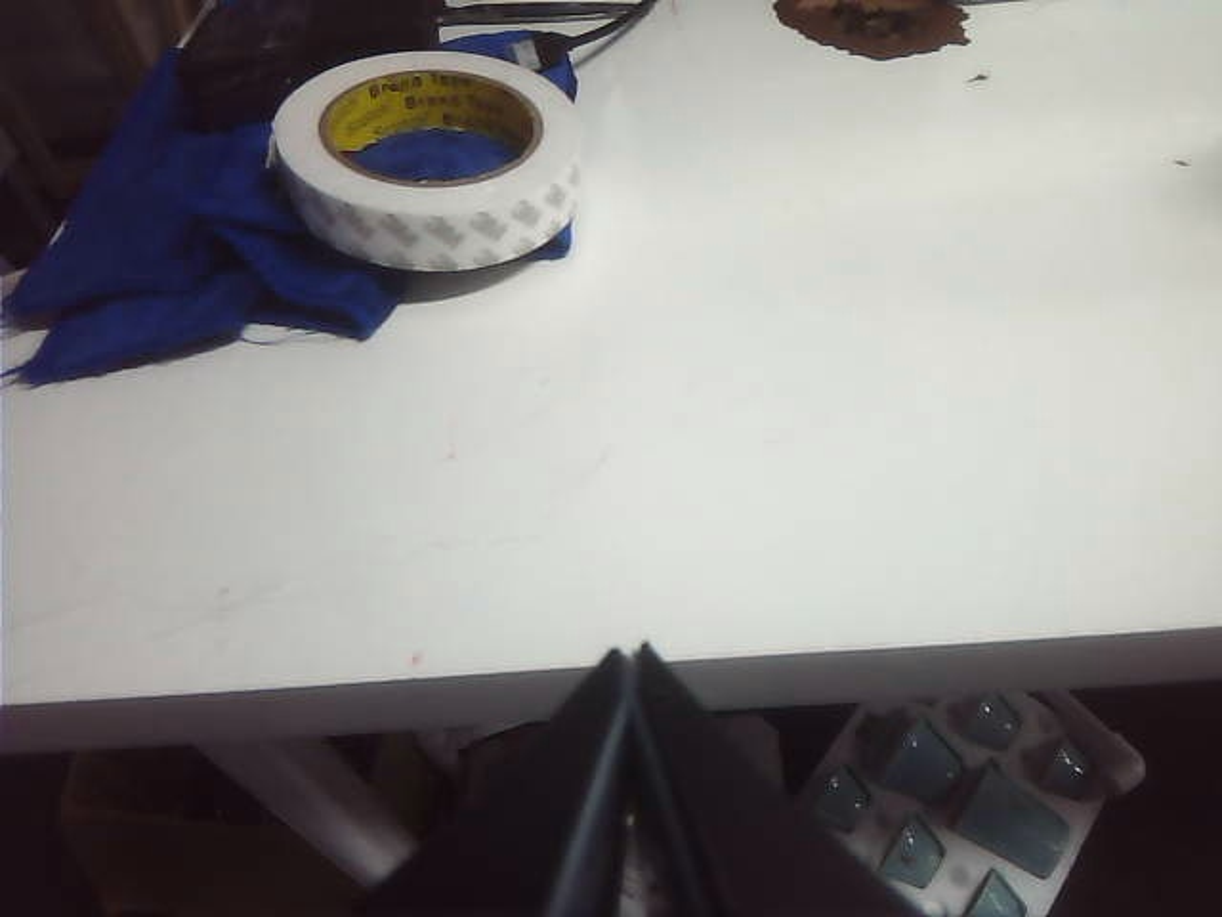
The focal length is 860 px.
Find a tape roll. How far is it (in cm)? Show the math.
Position in the image: (489, 218)
Endpoints: (277, 161), (577, 161)
Apparent size = 577 − 277 = 300 px
Real size ≈ 10.9 cm
Distance from the camera = focal length × real size / apparent size = 860 × 10.9 / 300 = 31.2 cm
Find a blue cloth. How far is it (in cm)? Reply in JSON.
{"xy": [184, 247], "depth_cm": 34.9}
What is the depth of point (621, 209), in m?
0.360
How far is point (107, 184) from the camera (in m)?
0.392
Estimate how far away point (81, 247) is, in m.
0.361
